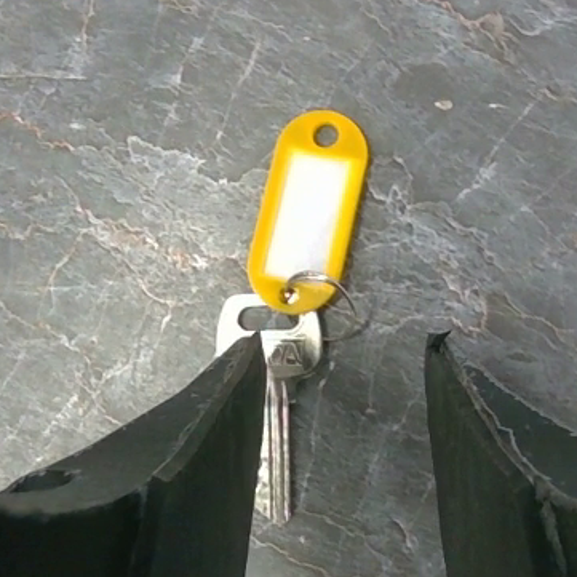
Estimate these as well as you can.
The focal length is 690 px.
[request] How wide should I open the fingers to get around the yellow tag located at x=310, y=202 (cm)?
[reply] Around 2.2 cm.
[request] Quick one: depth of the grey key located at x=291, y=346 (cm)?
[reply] Around 16.0 cm.
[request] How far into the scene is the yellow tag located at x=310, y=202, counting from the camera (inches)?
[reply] Around 6.3 in.
